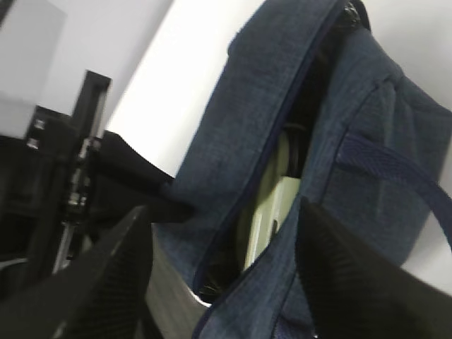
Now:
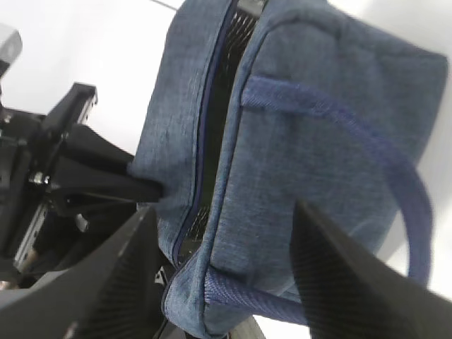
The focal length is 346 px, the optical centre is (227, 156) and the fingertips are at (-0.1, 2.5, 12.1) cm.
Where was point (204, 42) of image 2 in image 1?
[278, 73]
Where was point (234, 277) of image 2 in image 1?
[301, 328]
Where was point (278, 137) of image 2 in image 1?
[365, 199]
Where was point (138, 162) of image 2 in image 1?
[179, 186]
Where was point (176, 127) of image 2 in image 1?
[233, 158]
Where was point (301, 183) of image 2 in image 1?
[371, 241]
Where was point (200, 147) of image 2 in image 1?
[253, 181]
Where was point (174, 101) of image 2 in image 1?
[235, 130]
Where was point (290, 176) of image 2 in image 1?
[366, 236]
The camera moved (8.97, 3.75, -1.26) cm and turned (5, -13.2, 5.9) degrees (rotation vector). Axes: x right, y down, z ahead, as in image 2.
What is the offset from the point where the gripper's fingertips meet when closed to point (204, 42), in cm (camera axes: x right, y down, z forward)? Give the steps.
Match in image 1: (278, 73)
Lens distortion: small
With the camera's turn undone = (278, 73) rotated by (-5, 13.2, -5.9) degrees = (354, 91)
Shift in x = 354 − 204 = 150 px
Pixels from centre = 354 − 227 = 127 px
Depth = (focal length × move right − pixels from centre × move ahead) ÷ shift = (346 × 8.97 − 127 × (-1.26)) ÷ 150 = (3103.62 − (-160.02)) ÷ 150 = 3263.64 ÷ 150 = 21.8 cm
Right of the camera = (x − centre x) × depth ÷ focal length = (204 − 227) × 21.8 ÷ 346 = -1.4 cm
Down from the camera = (y − centre y) × depth ÷ focal length = (42 − 156) × 21.8 ÷ 346 = -7.2 cm
Offset = (right, down, depth) − fingertips = (-1.4, -7.2, 21.8) − (-0.1, 2.5, 12.1) = (-1.3, -9.7, 9.7) cm
Between the fingers? no
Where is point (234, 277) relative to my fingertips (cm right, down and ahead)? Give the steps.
Match in image 1: (301, 328)
Lens distortion: small
With the camera's turn undone = (301, 328) rotated by (-5, 13.2, -5.9) degrees = (419, 371)
Shift in x = 419 − 234 = 185 px
Pixels from centre = 419 − 227 = 192 px
Depth = (focal length × move right − pixels from centre × move ahead) ÷ shift = (346 × 8.97 − 192 × (-1.26)) ÷ 185 = (3103.62 − (-241.92)) ÷ 185 = 3345.54 ÷ 185 = 18.1 cm
Right of the camera = (x − centre x) × depth ÷ focal length = (234 − 227) × 18.1 ÷ 346 = 0.4 cm
Down from the camera = (y − centre y) × depth ÷ focal length = (277 − 156) × 18.1 ÷ 346 = 6.3 cm
Offset = (right, down, depth) − fingertips = (0.4, 6.3, 18.1) − (-0.1, 2.5, 12.1) = (0.5, 3.8, 6.0) cm
Between the fingers? no
